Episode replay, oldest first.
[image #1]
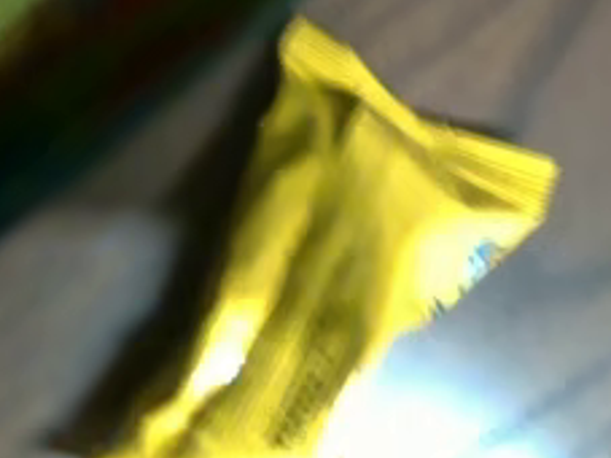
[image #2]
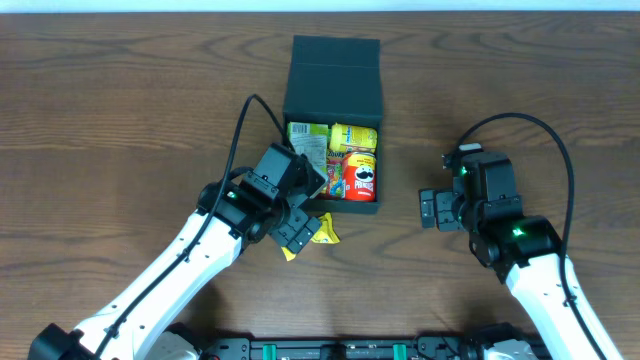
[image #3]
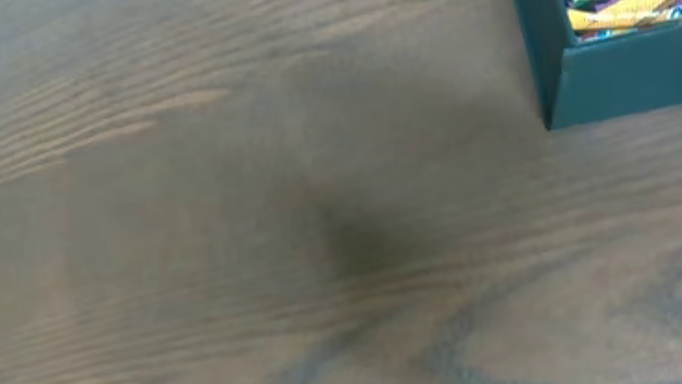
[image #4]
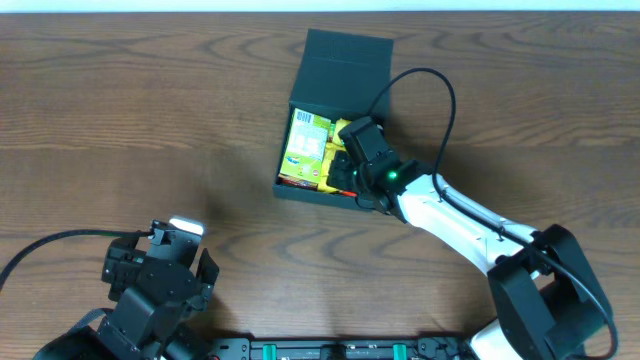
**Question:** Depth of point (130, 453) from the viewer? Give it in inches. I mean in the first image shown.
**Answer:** 7.0 inches.

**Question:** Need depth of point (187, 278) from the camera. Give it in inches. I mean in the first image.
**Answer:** 8.1 inches.

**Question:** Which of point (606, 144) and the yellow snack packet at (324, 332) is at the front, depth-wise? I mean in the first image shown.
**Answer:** The yellow snack packet at (324, 332).

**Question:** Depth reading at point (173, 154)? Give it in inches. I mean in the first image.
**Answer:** 7.9 inches.

